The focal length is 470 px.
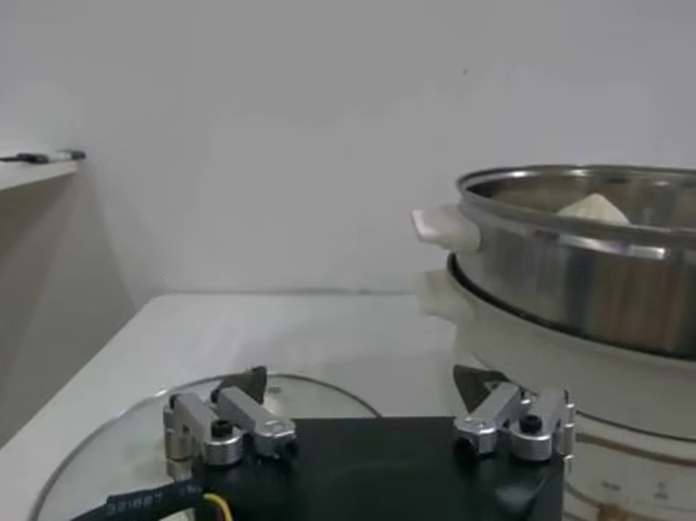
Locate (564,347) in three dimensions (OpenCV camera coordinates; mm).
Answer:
(137, 55, 296)

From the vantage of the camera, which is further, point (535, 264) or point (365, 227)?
point (365, 227)

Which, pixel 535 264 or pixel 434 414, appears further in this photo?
pixel 434 414

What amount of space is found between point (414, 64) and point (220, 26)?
25.8 centimetres

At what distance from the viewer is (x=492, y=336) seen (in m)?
0.344

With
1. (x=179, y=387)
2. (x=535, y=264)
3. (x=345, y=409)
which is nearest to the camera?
(x=535, y=264)

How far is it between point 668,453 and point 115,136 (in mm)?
702

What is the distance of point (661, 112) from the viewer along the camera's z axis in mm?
626

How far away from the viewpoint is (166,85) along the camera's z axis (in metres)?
0.626

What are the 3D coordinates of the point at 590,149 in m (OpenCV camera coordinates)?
(0.332, -0.152, 0.644)

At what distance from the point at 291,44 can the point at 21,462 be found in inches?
21.44

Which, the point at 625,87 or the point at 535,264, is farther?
the point at 625,87

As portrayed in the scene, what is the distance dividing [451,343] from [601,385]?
0.291 m

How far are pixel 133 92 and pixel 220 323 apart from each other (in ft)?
1.106

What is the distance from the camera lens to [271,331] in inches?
23.83

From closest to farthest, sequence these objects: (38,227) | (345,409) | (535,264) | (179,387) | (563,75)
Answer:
1. (535,264)
2. (345,409)
3. (179,387)
4. (563,75)
5. (38,227)

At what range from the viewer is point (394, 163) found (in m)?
0.656

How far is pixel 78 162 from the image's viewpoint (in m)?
0.658

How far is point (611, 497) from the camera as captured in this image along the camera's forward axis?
11.84 inches

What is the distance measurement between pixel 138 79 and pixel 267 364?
16.64 inches

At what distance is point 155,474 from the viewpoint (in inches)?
14.54

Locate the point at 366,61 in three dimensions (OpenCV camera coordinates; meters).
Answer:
(0.023, -0.260, 0.612)

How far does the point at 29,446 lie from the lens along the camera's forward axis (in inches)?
15.82
